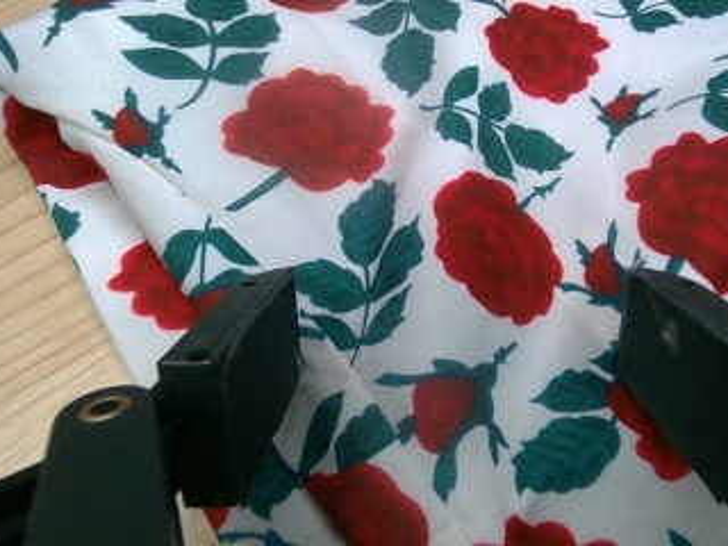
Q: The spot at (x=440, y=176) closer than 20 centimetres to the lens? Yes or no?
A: yes
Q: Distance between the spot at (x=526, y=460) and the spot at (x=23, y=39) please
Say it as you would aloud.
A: seventeen centimetres
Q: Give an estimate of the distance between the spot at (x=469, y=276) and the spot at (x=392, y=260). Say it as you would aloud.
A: two centimetres
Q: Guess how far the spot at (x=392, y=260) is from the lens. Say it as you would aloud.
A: twelve centimetres
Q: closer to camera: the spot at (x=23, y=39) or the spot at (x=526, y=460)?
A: the spot at (x=526, y=460)
